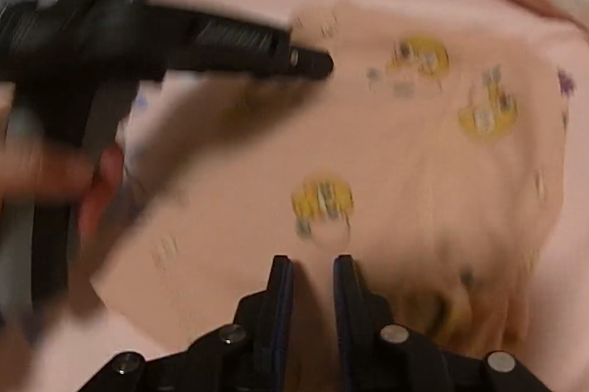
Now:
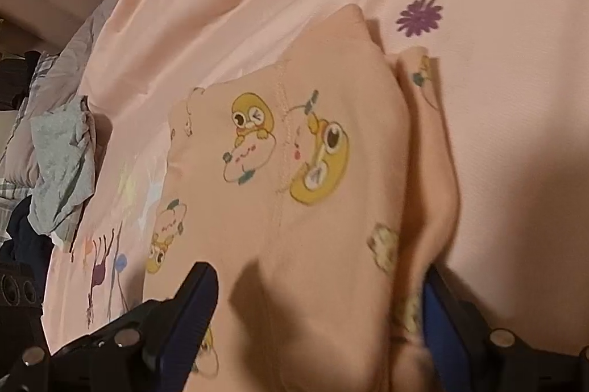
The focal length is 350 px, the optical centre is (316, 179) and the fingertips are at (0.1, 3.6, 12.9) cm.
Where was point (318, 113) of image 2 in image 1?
[499, 85]
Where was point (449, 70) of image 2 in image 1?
[571, 130]
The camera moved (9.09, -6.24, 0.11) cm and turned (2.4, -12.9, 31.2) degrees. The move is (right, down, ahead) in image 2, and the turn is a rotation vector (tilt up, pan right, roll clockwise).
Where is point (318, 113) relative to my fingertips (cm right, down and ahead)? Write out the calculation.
Same point in image 1: (499, 85)
Lens distortion: too large to triangulate
Estimated depth ≈ 13.6 cm
Right of the camera = (x − centre x) × depth / focal length = (318 − 316) × 13.6 / 350 = 0.1 cm
Down from the camera = (y − centre y) × depth / focal length = (113 − 179) × 13.6 / 350 = -2.6 cm
Offset = (right, down, depth) − fingertips = (0.1, -2.6, 13.6) − (0.1, 3.6, 12.9) = (0.0, -6.2, 0.7) cm
Between the fingers? no
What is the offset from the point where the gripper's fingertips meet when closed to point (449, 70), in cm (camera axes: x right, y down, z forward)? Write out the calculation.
Same point in image 1: (571, 130)
Lens distortion: too large to triangulate
Estimated depth ≈ 12.7 cm
Right of the camera ≈ 5.3 cm
Down from the camera ≈ -4.3 cm
Offset = (right, down, depth) − fingertips = (5.3, -4.3, 12.7) − (0.1, 3.6, 12.9) = (5.2, -7.9, -0.2) cm
Between the fingers? no
